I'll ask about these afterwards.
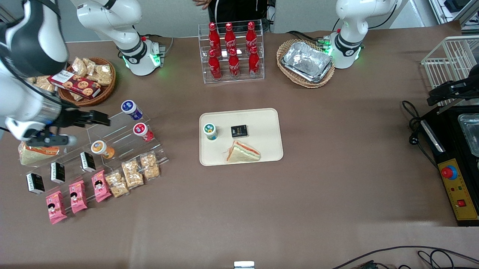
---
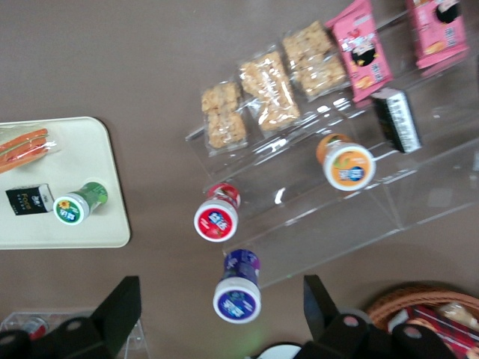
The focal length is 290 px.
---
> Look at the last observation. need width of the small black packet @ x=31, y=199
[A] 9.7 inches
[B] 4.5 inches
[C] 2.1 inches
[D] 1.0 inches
C
